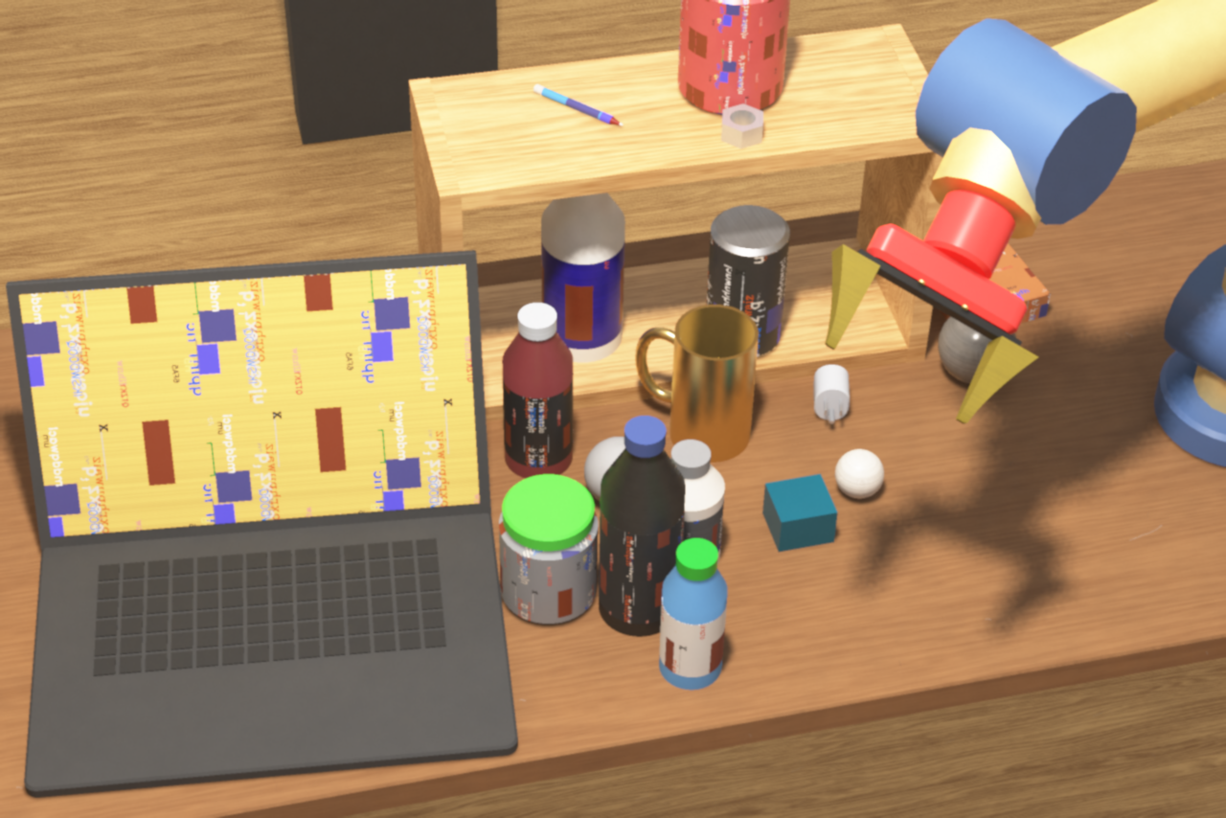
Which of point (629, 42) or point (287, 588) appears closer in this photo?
point (287, 588)

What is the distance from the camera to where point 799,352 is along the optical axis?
6.428 ft

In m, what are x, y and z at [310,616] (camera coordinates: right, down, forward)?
(-0.231, 0.159, 1.740)

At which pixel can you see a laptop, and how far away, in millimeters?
(260, 523), 1802 millimeters

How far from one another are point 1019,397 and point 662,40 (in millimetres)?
1968

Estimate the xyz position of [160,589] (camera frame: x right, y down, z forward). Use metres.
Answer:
(-0.349, 0.139, 1.757)

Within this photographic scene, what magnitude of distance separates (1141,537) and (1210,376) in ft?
0.507

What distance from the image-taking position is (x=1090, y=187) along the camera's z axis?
5.071 ft

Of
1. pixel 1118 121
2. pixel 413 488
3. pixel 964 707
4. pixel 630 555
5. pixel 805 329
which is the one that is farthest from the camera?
pixel 964 707

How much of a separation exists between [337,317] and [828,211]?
1.828 meters

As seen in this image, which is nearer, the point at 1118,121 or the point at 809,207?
the point at 1118,121

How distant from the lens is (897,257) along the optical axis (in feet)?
4.931

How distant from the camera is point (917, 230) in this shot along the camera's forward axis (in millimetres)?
1894

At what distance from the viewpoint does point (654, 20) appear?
3.842m

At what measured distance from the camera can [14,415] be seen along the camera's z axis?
1911mm

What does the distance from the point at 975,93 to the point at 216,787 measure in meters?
0.725

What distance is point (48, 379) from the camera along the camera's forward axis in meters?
1.740

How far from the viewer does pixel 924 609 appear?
1772 millimetres
